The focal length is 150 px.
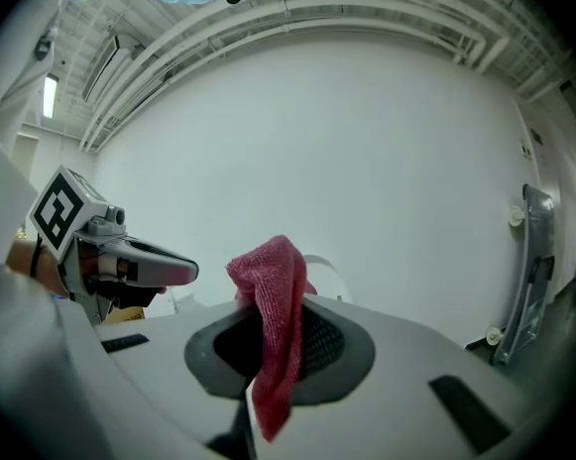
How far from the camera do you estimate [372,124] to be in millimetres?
614

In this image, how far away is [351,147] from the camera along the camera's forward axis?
2.118 feet

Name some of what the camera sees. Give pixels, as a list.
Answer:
- pink cloth [277, 319]

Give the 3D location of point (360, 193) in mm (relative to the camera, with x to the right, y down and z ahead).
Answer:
(335, -163, 643)

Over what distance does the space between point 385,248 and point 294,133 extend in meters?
0.73

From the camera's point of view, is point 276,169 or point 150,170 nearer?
point 276,169

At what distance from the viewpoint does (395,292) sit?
60.9 centimetres

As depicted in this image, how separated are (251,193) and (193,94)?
4.052 feet

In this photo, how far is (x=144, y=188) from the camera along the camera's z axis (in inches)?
41.62

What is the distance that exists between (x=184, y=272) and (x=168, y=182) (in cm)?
125.2

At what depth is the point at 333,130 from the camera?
66.2cm

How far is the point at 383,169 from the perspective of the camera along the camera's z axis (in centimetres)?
61.5

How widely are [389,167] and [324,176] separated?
0.32 meters

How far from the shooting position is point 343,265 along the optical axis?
66.3 centimetres

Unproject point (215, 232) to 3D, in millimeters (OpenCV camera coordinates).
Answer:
(-432, 18, 837)

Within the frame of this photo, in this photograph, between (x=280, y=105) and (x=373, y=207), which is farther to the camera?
(x=280, y=105)

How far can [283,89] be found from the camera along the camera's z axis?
0.72 metres

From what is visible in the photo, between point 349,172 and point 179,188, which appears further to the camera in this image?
point 179,188
